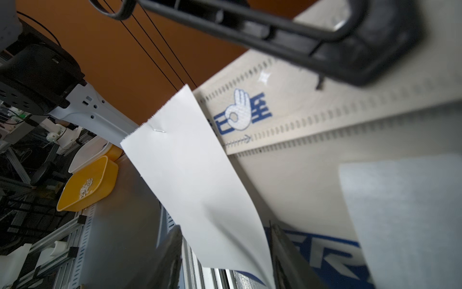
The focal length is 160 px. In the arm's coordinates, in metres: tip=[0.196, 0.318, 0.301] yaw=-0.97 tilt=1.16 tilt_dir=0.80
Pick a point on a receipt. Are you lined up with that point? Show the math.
Receipt: at (195, 175)
Spot straight below the gripper: (289, 262)
Error right in the picture ≈ -0.008 m
Error up in the picture ≈ 0.025 m
Picture right, in the arm's axes = (cos(yaw), sin(yaw)) = (cos(-0.97), sin(-0.97)) = (0.565, -0.825)
Picture up, in the arm's axes = (-sin(yaw), cos(yaw)) = (0.825, 0.565)
Move = error right × picture right + error up × picture up = -0.008 × (0.565, -0.825) + 0.025 × (0.825, 0.565) = (0.016, 0.021) m
Goal = tip + move = (0.196, 0.318) + (0.016, 0.021) = (0.212, 0.339) m
Distance to move = √(0.016² + 0.021²) = 0.026 m
Lined up (within 0.02 m)? 0.026 ≥ 0.02, so no
